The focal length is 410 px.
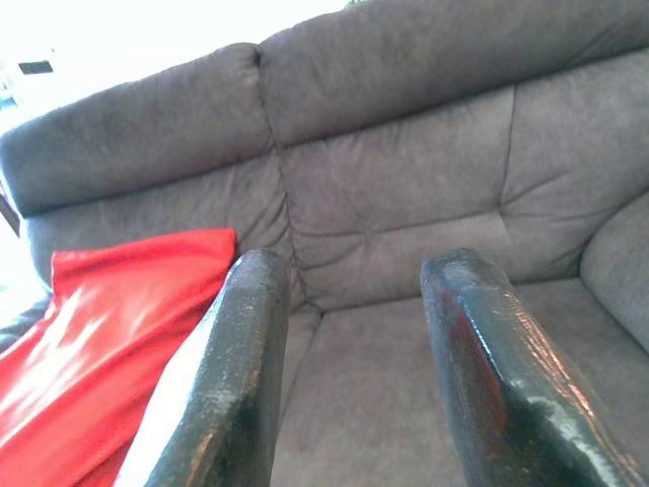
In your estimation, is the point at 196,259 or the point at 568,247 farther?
the point at 196,259

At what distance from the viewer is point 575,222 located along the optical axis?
0.631 meters

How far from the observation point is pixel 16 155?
89.7 cm

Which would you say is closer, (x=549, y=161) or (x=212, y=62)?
(x=549, y=161)

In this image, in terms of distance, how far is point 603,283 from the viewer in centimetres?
57.8

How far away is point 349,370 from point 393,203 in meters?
0.290

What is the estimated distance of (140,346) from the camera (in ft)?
2.066

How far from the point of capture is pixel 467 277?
7.8 centimetres

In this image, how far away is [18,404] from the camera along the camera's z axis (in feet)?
1.934

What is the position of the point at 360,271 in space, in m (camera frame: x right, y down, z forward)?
(0.060, 0.059, 0.744)

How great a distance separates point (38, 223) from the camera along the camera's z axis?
93.4cm

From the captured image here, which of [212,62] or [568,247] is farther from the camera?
[212,62]

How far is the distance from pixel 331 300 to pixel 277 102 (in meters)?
0.378

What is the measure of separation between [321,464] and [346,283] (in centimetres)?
33.9

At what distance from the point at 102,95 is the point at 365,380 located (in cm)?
75.9

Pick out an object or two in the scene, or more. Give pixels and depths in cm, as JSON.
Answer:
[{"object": "red pillow", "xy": [101, 335], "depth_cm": 67.5}]

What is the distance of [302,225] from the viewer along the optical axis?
779mm

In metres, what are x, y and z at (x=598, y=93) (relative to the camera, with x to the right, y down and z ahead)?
(0.403, -0.215, 0.606)
